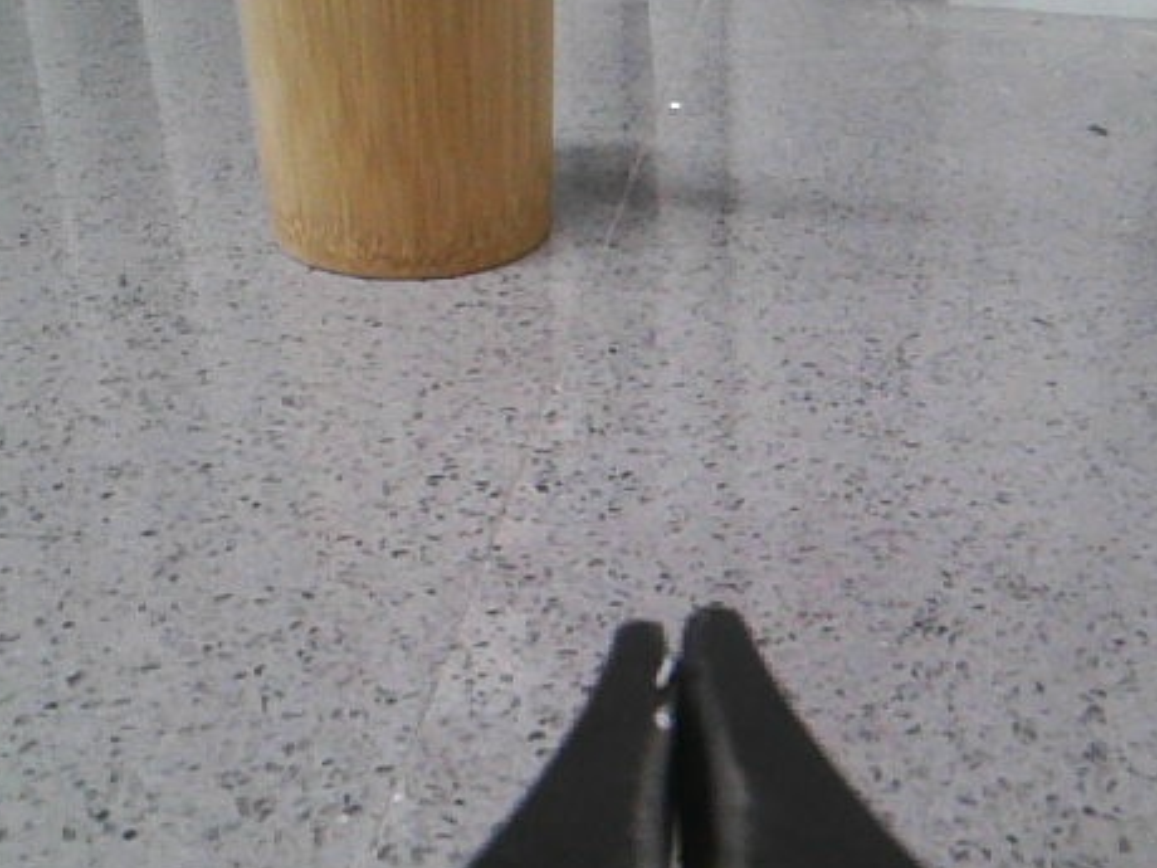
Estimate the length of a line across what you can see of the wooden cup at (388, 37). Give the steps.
True size ≈ 7.6 cm
Edges: (245, 37), (552, 37)
Apparent size = 552 - 245 = 307 px
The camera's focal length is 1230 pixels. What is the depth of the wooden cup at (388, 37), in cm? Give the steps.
Depth = focal length · true size / apparent size = 1230 · 7.6 / 307 = 30.4 cm
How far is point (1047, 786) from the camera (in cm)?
19.3
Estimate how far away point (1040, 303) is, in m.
0.341
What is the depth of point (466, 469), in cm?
25.7
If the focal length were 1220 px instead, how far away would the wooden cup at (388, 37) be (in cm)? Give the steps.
Depth = focal length · true size / apparent size = 1220 · 7.6 / 307 = 30.2 cm
